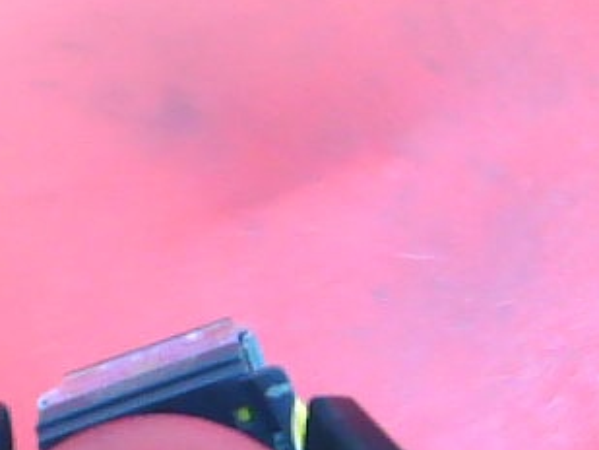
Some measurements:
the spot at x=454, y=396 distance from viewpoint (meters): 0.295
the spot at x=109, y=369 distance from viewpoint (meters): 0.134
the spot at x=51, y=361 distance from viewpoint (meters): 0.275
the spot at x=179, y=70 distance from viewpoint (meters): 0.295
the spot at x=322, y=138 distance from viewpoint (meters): 0.299
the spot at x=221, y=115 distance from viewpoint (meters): 0.295
